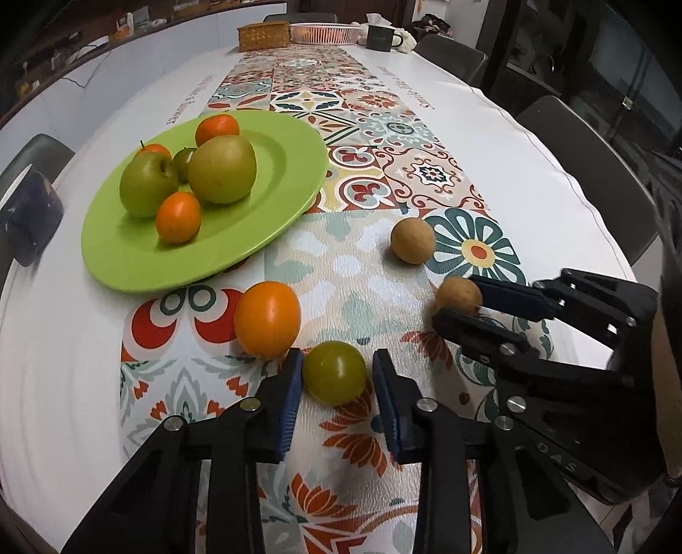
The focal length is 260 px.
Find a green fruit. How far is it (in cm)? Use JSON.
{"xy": [150, 177], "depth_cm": 13.2}
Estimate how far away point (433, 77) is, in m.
0.44
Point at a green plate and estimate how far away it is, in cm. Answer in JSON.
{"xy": [124, 255], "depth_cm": 13.4}
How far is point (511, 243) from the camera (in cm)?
18.2
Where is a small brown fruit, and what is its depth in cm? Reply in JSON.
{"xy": [413, 237], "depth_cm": 14.4}
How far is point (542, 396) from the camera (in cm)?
7.3
